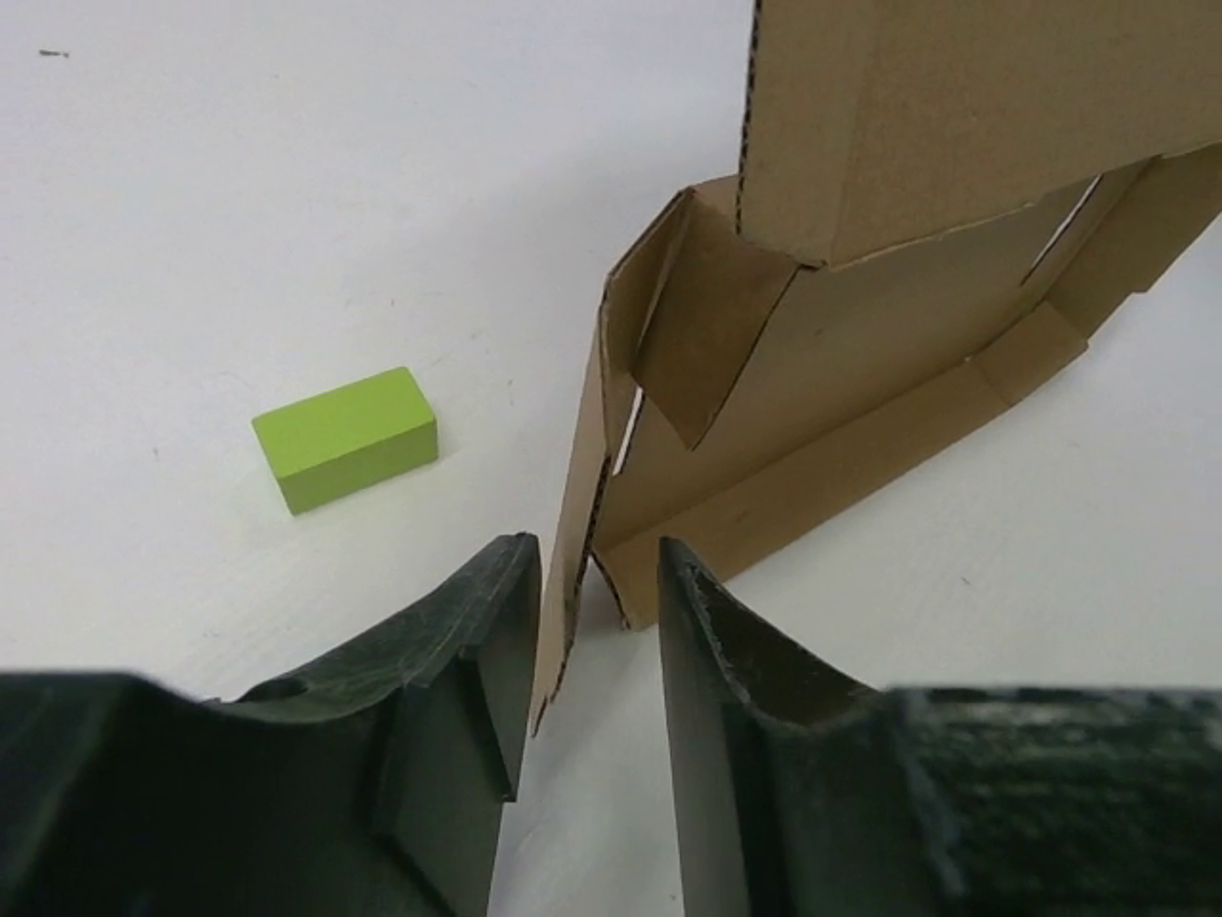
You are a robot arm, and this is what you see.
<question>Assuming x increases rightward, does the paper box at x=969, y=176 have a larger x-coordinate than the image's centre pixel?</question>
<answer>yes</answer>
<question>Which way should the small yellow-green block at x=340, y=440 slide to reach the farther side edge of the photo, right or left?</question>
<answer>right</answer>
<question>Were the small yellow-green block at x=340, y=440 exchanged with an item placed at the very middle of the picture, in which direction, right or left, would the item be carried?</question>
<answer>left</answer>
